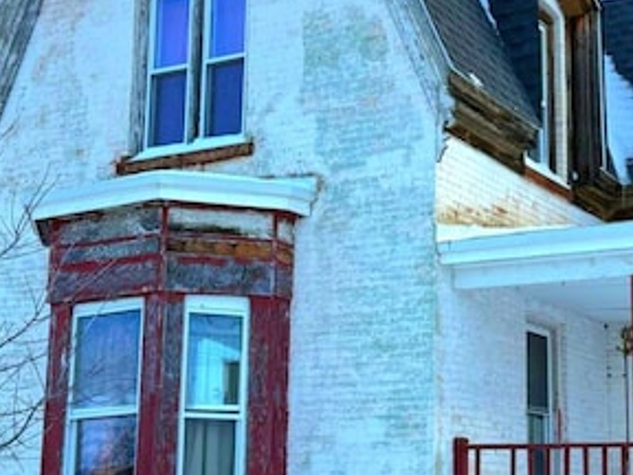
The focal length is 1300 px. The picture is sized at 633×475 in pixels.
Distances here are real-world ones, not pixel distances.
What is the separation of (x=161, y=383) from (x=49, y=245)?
67.4 inches

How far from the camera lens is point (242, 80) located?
11378 millimetres

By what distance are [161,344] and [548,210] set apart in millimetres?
3905

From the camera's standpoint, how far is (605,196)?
12604 millimetres

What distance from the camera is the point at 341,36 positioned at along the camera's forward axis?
35.4ft

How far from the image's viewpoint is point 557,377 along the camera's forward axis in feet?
37.7

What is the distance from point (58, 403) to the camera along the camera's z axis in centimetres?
1024

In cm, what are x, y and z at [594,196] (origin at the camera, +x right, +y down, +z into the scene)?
(269, -40, 1243)

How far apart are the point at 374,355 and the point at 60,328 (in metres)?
2.47

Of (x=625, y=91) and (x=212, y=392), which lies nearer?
(x=212, y=392)

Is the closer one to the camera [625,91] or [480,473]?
[480,473]

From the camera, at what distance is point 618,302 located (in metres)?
11.2

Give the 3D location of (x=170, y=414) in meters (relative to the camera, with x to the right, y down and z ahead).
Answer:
(-1.06, 1.30, 9.67)

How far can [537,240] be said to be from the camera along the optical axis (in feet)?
30.8

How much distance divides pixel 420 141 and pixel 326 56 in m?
1.24

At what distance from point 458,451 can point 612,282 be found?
1.88 metres

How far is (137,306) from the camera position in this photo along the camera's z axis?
10.0 meters

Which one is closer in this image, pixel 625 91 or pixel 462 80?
pixel 462 80

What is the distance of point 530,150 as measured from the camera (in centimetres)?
1175

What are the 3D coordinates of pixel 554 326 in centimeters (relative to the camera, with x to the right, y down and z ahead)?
(214, 80, 1156)

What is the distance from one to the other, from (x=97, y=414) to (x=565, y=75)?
566cm
